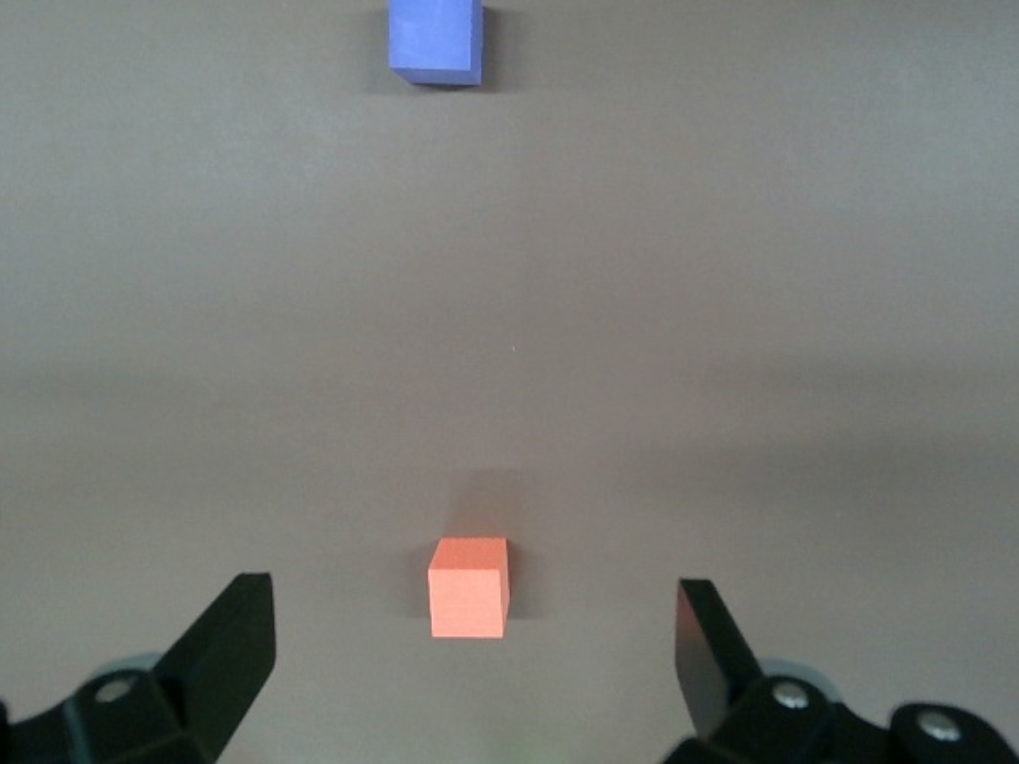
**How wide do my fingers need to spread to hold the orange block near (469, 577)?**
6.5 centimeters

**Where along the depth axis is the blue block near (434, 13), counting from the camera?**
48.2 centimeters

